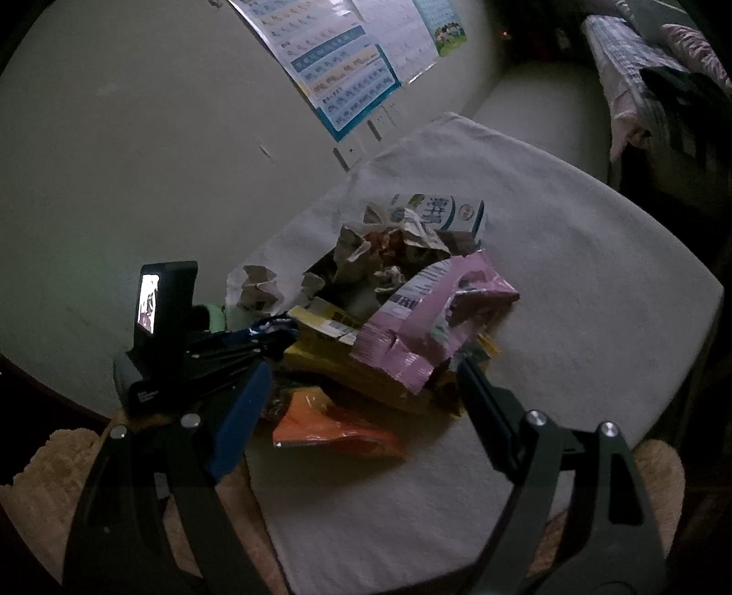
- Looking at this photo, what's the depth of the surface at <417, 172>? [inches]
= 15.6
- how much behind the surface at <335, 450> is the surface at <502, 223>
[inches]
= 1.8
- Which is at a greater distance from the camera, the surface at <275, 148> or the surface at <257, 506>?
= surface at <275, 148>
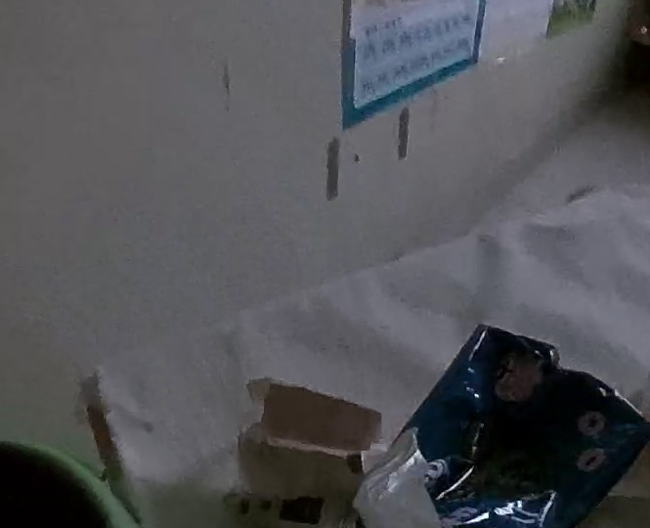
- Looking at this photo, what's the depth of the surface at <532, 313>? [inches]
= 15.9
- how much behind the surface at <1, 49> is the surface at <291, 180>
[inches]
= 14.0
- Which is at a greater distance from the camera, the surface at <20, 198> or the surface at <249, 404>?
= surface at <20, 198>
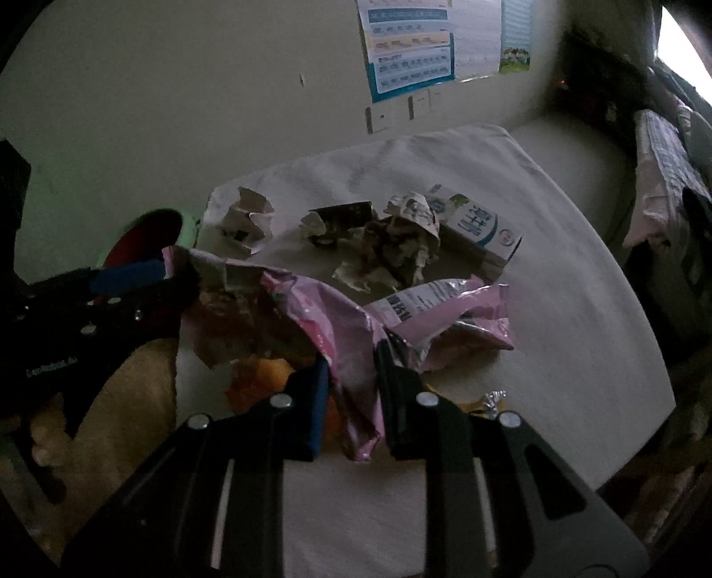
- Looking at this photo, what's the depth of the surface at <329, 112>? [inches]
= 23.6
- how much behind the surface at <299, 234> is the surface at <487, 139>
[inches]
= 2.5
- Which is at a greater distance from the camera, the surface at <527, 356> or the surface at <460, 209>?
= surface at <460, 209>
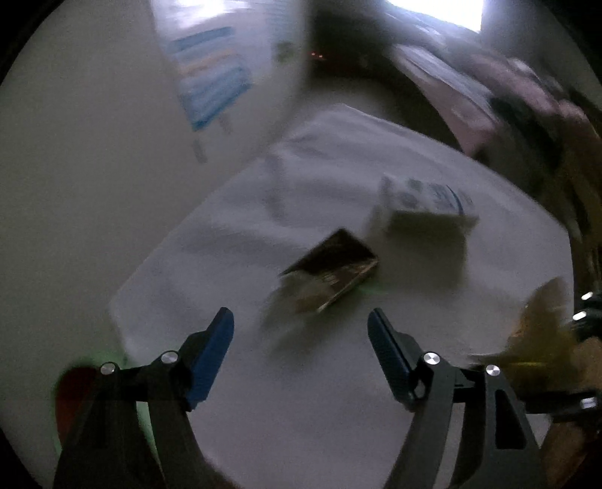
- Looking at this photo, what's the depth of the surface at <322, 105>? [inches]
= 54.4
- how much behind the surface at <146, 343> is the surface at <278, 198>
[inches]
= 3.4
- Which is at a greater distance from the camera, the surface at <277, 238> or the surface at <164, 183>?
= surface at <164, 183>
